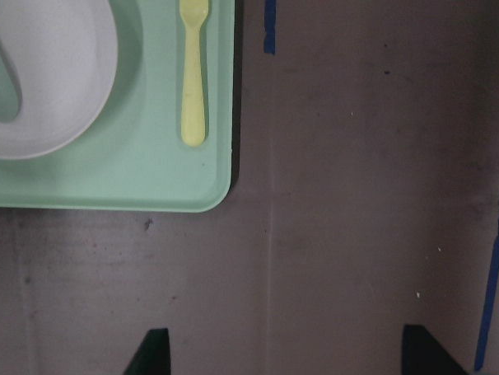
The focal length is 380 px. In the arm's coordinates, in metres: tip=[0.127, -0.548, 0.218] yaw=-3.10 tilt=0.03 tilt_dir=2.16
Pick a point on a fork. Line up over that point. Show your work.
Fork: at (196, 16)
Going straight down, the gripper lands at: (265, 227)
Offset right in the image: about -0.057 m
Offset up in the image: about 0.194 m
Image right, in the arm's axes = (cos(yaw), sin(yaw)) = (cos(-3.10), sin(-3.10)) = (-0.999, -0.042)
Image up, in the arm's axes = (-sin(yaw), cos(yaw)) = (0.042, -0.999)
Move = offset right * image right + offset up * image up = -0.057 * (-0.999, -0.042) + 0.194 * (0.042, -0.999) = (0.065, -0.191) m
Target = tip + move = (0.127, -0.548) + (0.065, -0.191) = (0.192, -0.739) m
Distance to move = sqrt(0.065^2 + (-0.191)^2) = 0.202 m
Lined up before moving (within 0.02 m)? 0.202 >= 0.02, so no
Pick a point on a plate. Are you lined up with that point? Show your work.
Plate: at (57, 45)
Going straight down, the gripper lands at: (265, 227)
Offset right in the image: about -0.182 m
Offset up in the image: about 0.174 m
Image right, in the arm's axes = (cos(yaw), sin(yaw)) = (cos(-3.10), sin(-3.10)) = (-0.999, -0.042)
Image up, in the arm's axes = (-sin(yaw), cos(yaw)) = (0.042, -0.999)
Move = offset right * image right + offset up * image up = -0.182 * (-0.999, -0.042) + 0.174 * (0.042, -0.999) = (0.189, -0.166) m
Target = tip + move = (0.127, -0.548) + (0.189, -0.166) = (0.316, -0.714) m
Distance to move = sqrt(0.189^2 + (-0.166)^2) = 0.252 m
Lined up (within 0.02 m)? 0.252 >= 0.02, so no
